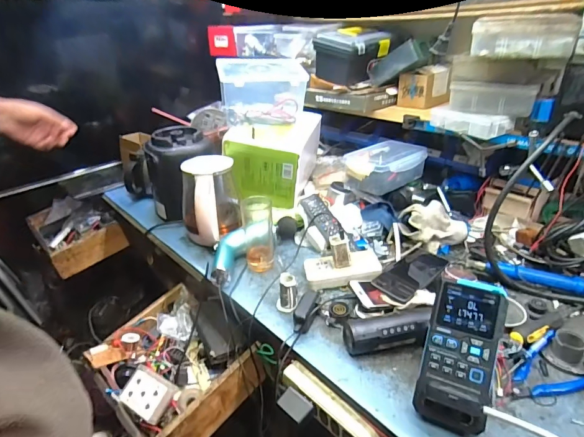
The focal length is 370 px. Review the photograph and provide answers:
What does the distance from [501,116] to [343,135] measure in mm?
550

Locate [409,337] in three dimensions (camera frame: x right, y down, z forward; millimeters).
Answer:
(183, 186, 578)

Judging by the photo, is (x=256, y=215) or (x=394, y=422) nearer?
(x=394, y=422)

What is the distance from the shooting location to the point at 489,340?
0.469 metres

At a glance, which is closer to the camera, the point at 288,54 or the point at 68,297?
the point at 288,54

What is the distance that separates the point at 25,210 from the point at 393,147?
1563 millimetres

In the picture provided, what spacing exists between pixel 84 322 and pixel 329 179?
121.0cm

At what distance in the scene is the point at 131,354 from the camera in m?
0.802

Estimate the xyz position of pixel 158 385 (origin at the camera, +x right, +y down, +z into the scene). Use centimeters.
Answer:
(-24.6, 30.6, 68.2)

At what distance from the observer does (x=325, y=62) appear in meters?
1.023

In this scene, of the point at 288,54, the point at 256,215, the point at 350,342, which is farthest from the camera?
the point at 288,54

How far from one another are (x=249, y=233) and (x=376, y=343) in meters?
0.373

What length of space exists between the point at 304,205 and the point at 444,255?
32.9cm

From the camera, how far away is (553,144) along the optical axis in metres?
0.701

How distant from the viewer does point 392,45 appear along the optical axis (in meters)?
1.043

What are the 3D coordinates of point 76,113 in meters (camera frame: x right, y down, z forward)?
(-0.911, -0.446, 1.573)

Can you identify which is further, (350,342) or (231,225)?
(231,225)

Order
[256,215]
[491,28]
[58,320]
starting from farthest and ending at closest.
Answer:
[58,320] > [256,215] > [491,28]

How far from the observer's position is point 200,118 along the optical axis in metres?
1.373

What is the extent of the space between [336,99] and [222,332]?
0.681 m

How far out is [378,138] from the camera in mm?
1120

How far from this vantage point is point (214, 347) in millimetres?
733

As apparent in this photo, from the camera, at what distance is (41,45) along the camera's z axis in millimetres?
1867
